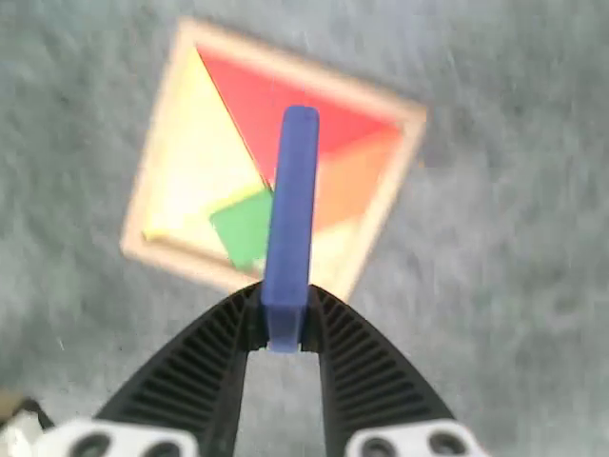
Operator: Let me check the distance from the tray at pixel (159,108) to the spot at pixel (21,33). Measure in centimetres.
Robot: 7.8
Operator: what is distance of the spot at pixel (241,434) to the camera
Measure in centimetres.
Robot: 28.0
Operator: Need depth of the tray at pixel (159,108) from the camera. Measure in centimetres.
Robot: 21.7
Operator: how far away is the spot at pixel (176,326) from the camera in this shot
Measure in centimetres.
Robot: 25.8
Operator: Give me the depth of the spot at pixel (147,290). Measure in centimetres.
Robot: 25.2
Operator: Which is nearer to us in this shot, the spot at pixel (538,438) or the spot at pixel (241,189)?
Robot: spot at pixel (241,189)
